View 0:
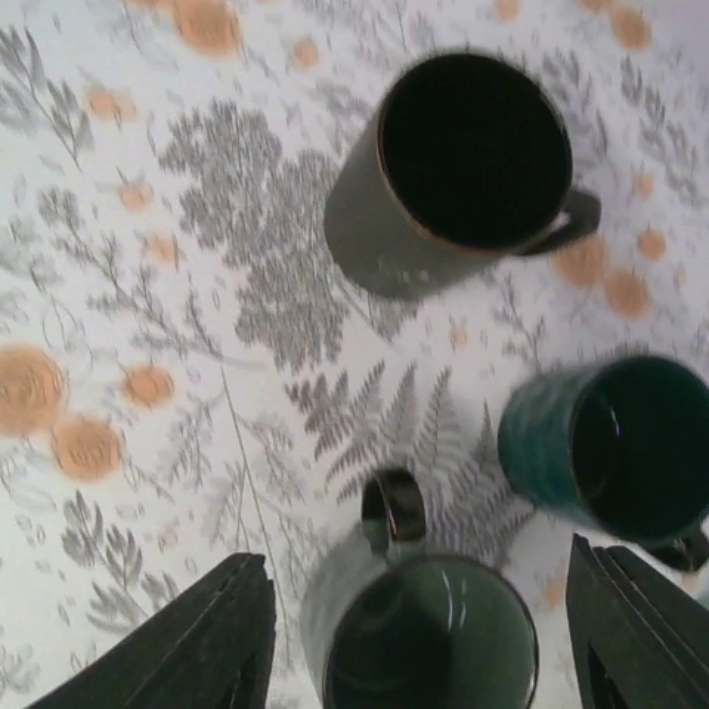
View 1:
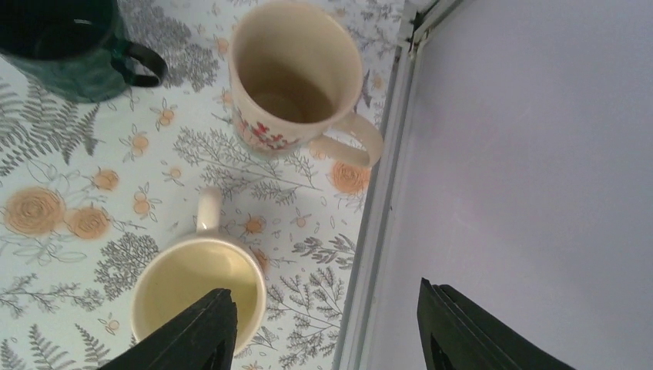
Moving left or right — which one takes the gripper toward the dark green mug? left
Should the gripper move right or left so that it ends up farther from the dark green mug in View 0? left
